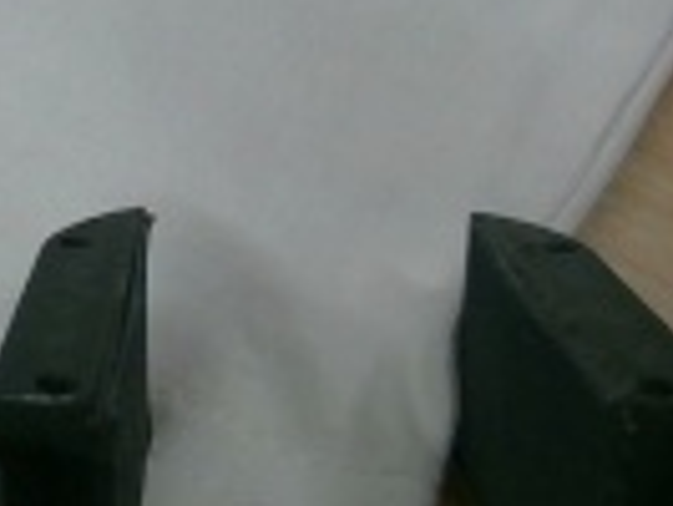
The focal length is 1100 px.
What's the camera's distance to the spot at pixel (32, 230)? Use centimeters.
The spot at pixel (32, 230) sits about 12.0 cm away.

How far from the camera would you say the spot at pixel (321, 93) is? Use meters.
Depth: 0.129 m.

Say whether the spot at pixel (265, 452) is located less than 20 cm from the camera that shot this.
Yes

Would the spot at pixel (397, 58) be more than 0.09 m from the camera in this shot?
Yes

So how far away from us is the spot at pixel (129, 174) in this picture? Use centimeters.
Its depth is about 12.4 cm.

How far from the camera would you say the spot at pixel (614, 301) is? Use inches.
Maybe 3.3 in.

